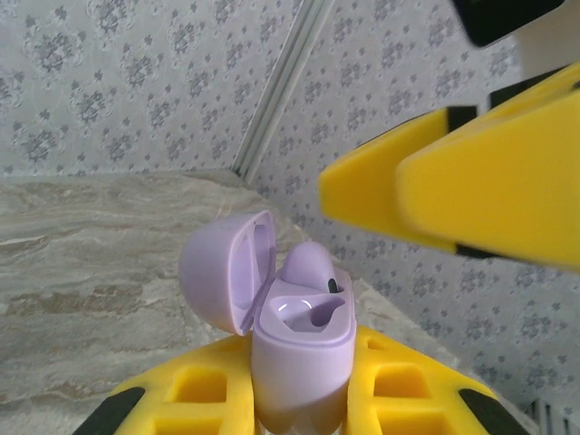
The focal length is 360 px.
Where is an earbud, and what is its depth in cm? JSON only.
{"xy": [306, 267], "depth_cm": 7.5}
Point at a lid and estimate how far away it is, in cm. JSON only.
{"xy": [228, 257], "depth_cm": 6.3}
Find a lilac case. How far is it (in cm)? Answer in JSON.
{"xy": [303, 322], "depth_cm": 7.0}
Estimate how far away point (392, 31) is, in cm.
62.5
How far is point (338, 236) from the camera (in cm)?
74.2
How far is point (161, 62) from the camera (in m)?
0.54
